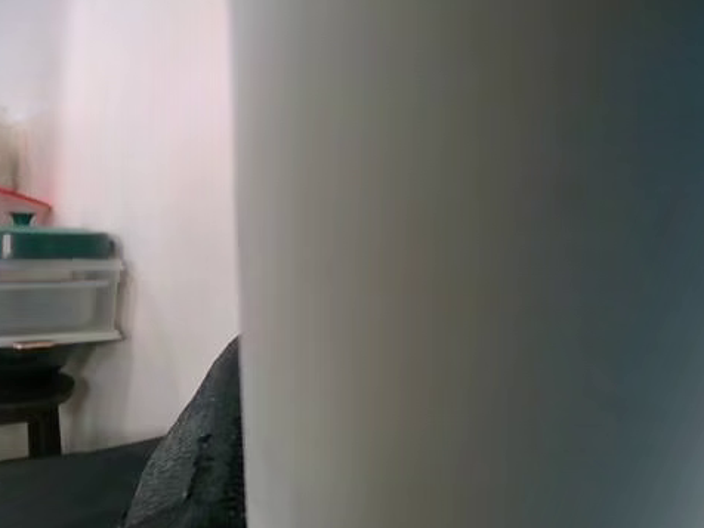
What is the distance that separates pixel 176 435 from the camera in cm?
9.4

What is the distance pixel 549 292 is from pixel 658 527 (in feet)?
0.122

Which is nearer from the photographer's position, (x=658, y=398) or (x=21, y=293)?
(x=658, y=398)

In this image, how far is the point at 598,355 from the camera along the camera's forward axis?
0.070 metres

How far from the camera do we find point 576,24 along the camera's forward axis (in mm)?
59

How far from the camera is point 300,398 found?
0.064 meters

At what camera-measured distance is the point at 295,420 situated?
0.067 meters

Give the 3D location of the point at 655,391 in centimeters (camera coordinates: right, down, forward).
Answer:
(4.1, 1.7, 8.2)

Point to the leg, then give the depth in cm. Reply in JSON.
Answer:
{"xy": [496, 271], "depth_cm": 6.2}

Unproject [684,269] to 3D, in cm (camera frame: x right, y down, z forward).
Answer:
(4.4, 0.1, 8.0)

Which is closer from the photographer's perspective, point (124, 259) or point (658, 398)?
point (658, 398)

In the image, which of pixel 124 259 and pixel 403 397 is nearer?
pixel 403 397

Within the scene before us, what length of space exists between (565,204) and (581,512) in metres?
0.037

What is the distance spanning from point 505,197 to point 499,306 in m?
0.011

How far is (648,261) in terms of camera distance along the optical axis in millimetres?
71

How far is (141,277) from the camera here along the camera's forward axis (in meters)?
0.918

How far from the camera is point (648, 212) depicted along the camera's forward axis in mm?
67
